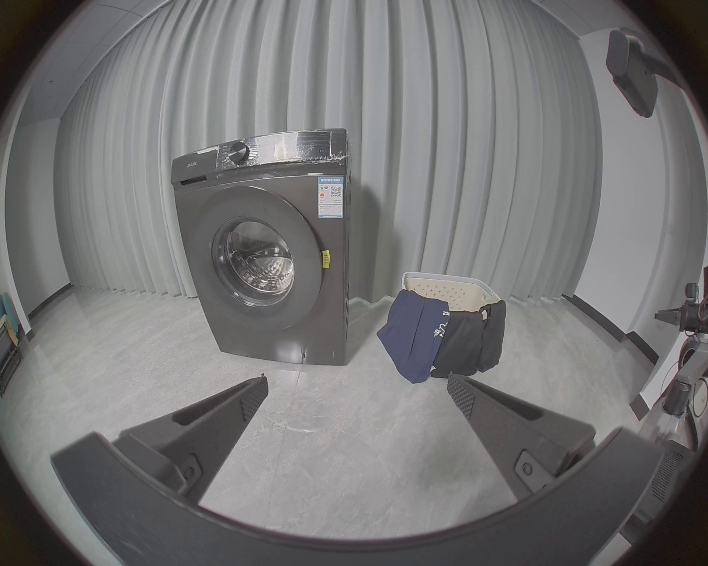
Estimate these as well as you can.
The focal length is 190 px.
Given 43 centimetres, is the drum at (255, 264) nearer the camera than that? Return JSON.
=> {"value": false}
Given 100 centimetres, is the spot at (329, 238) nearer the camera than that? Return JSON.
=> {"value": true}
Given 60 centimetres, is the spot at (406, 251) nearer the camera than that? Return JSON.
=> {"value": false}
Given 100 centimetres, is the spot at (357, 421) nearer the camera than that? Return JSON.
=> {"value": true}
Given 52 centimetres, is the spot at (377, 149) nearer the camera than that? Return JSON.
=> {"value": false}
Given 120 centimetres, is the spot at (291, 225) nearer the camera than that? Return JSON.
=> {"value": true}
